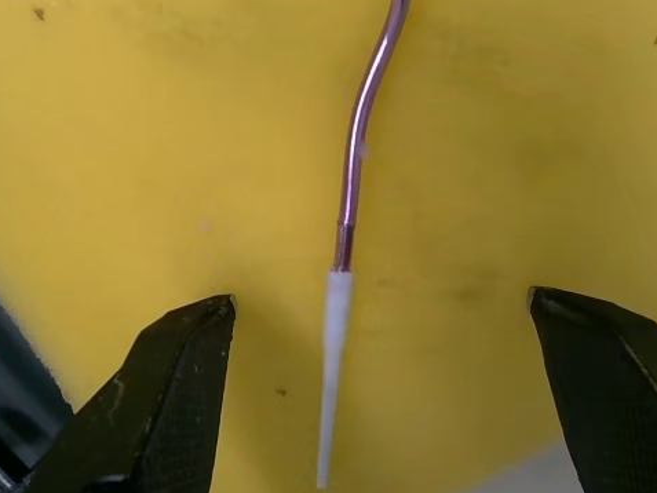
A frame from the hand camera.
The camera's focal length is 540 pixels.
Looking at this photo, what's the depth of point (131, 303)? Around 10.4cm
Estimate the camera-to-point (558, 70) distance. Around 9.4cm
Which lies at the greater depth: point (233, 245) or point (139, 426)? Point (233, 245)
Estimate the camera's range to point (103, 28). Around 9.5cm
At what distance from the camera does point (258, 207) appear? Around 9.9cm
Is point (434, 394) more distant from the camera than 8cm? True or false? True
